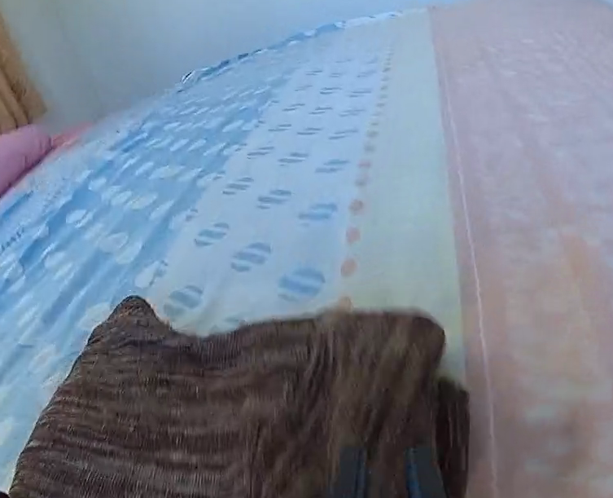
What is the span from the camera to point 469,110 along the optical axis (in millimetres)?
450

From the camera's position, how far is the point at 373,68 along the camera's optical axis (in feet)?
2.269

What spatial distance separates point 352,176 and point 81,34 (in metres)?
2.394

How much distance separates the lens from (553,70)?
493 mm

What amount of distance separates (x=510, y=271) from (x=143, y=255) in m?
0.304

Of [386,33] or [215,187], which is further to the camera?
[386,33]

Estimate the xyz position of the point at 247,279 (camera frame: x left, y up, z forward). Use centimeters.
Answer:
(3.9, -2.0, 33.2)

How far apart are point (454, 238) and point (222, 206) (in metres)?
0.221

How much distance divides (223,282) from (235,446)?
6.71 inches

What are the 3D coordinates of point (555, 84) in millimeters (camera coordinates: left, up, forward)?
(-248, 180, 454)

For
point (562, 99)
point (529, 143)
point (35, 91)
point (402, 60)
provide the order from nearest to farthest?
point (529, 143) < point (562, 99) < point (402, 60) < point (35, 91)

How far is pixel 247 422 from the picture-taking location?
7.39 inches

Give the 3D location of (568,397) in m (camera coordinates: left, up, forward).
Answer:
(-0.103, -0.057, 0.172)

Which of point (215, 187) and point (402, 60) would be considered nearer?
point (215, 187)

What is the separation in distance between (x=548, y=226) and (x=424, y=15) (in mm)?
898

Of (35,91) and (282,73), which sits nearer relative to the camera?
(282,73)

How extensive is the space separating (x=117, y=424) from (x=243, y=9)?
2.180 metres

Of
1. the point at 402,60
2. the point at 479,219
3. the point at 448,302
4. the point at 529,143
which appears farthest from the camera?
the point at 402,60

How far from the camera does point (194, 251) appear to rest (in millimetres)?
391

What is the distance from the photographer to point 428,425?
0.542 feet

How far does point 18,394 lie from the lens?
13.17 inches

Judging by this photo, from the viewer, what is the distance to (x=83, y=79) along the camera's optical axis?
230.3cm

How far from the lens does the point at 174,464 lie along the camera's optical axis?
183mm
